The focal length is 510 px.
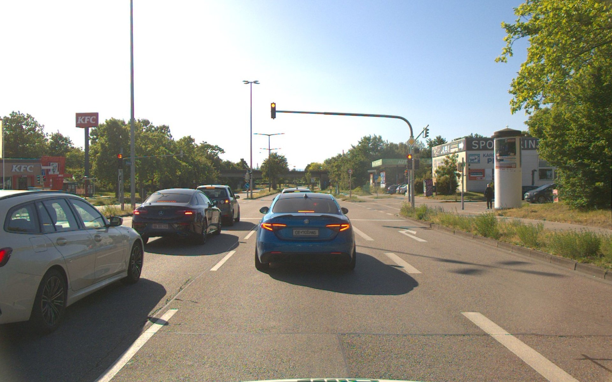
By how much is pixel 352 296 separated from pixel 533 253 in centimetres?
674

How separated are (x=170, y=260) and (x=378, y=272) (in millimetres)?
4339

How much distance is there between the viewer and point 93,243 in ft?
21.2

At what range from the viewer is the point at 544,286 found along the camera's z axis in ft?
27.5

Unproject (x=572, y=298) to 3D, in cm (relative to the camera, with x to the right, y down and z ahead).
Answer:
(384, 155, 756)

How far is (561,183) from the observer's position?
68.5ft

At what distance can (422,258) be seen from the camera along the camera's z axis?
37.4ft

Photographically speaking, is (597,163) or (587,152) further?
(587,152)

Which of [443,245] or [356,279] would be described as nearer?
[356,279]

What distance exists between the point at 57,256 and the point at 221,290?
2.71 m

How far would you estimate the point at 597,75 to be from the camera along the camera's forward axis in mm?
18542

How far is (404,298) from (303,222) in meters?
2.39

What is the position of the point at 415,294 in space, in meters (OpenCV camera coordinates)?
(1.55, 1.50, 7.61)

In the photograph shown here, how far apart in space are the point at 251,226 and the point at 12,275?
1547 cm

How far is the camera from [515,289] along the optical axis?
811 cm

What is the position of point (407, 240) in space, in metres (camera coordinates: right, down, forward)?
(2.91, 1.51, 15.58)

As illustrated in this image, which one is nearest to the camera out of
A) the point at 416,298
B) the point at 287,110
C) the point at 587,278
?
the point at 416,298

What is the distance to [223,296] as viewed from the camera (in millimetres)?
7302

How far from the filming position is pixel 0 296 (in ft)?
14.9

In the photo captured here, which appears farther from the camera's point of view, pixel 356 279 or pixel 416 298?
pixel 356 279

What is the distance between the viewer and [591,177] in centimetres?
1944

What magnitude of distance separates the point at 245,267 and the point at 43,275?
191 inches

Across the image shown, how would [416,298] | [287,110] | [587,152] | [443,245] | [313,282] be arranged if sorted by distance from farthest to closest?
1. [287,110]
2. [587,152]
3. [443,245]
4. [313,282]
5. [416,298]
